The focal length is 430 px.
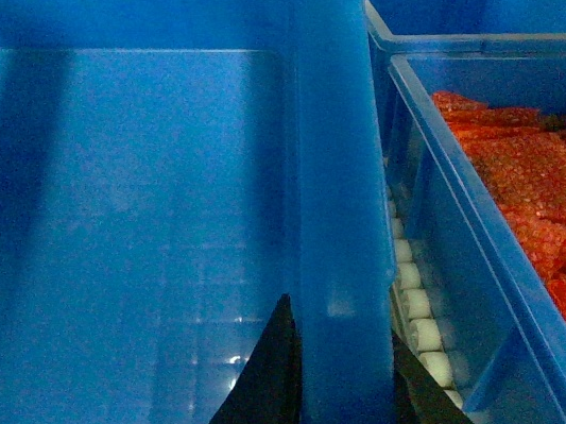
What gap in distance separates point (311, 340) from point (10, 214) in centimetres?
25.1

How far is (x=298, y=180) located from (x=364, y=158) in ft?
0.047

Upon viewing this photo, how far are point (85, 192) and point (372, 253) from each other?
23.4 centimetres

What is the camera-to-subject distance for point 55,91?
0.290 metres

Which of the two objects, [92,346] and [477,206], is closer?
[92,346]

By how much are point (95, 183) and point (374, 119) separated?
0.731 feet

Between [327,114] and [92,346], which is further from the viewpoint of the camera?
[92,346]

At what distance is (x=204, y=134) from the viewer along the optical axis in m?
0.280

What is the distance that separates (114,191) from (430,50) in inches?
15.39

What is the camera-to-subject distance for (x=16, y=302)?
23.4 cm

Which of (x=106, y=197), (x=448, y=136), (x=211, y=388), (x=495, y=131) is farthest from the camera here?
(x=495, y=131)

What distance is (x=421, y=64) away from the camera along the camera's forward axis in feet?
1.569

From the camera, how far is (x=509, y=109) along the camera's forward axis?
0.483m

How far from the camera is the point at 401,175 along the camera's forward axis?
0.501 meters

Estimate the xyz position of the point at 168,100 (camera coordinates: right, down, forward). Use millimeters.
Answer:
(-77, -76, 287)

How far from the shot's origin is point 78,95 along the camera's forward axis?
29.0cm

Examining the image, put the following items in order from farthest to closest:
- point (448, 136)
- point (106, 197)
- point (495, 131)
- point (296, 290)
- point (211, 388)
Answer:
point (495, 131) > point (448, 136) > point (106, 197) > point (211, 388) > point (296, 290)

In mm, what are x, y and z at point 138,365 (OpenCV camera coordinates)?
(-74, 79, 220)

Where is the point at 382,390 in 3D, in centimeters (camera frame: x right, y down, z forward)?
(1.7, 3.1, 7.3)

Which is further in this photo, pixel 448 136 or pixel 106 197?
pixel 448 136

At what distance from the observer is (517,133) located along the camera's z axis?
46.9 cm

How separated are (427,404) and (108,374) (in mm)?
195

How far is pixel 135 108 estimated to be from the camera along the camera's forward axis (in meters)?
0.286
